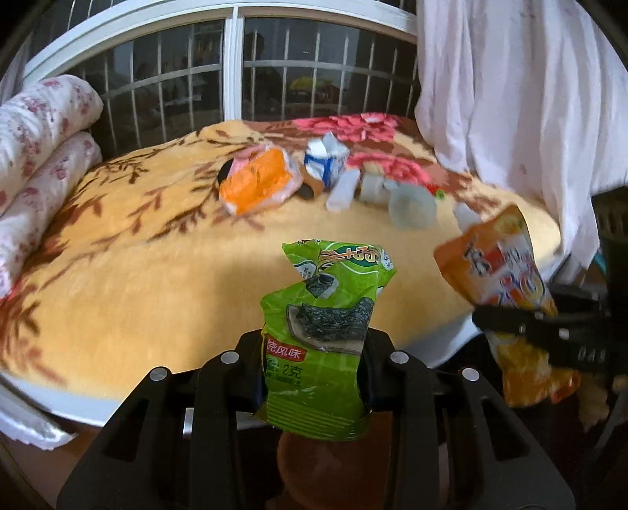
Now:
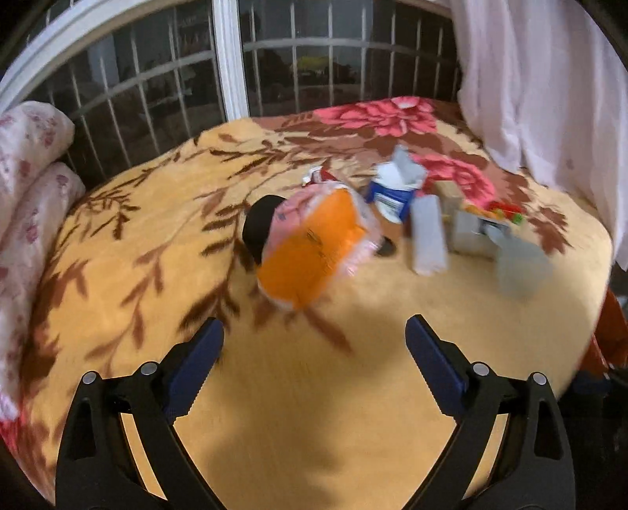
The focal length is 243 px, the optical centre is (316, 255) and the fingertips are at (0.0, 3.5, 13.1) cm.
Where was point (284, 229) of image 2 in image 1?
[238, 167]
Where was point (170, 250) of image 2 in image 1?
[168, 189]
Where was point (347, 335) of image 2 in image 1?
[266, 227]
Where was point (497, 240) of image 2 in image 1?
[390, 189]
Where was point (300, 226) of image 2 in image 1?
[247, 165]
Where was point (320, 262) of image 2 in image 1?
[257, 186]
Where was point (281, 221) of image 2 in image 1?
[237, 162]
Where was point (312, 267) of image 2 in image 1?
[251, 189]
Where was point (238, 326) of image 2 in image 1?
[201, 223]
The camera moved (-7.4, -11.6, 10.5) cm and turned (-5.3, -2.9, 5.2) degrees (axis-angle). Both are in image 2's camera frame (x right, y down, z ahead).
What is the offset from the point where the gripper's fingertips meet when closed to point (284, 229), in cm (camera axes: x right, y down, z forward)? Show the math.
Same point in image 1: (238, 167)
Lens distortion: too large to triangulate
Depth ~ 17.8 cm
Right of the camera = (x - centre x) * depth / focal length = (284 - 316) * 17.8 / 243 = -2.3 cm
Down from the camera = (y - centre y) * depth / focal length = (229 - 255) * 17.8 / 243 = -1.9 cm
Offset = (right, down, depth) - fingertips = (-2.3, -1.9, 17.8) - (0.0, 3.5, 13.1) = (-2.3, -5.4, 4.7) cm
If I closed now, would that point be between the fingertips? no
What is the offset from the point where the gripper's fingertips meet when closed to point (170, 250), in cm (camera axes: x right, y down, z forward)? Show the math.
Same point in image 1: (168, 189)
Lens distortion: too large to triangulate
Depth ~ 24.3 cm
Right of the camera ~ -16.8 cm
Down from the camera ~ -0.6 cm
Offset = (right, down, depth) - fingertips = (-16.8, -0.6, 24.3) - (0.0, 3.5, 13.1) = (-16.8, -4.1, 11.2) cm
If I closed now, would that point be between the fingertips? no
